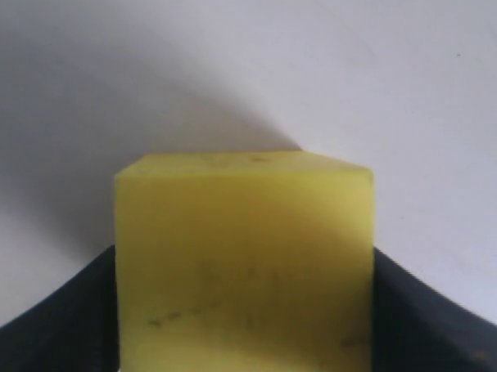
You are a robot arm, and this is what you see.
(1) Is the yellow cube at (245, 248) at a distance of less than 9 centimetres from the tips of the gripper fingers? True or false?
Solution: true
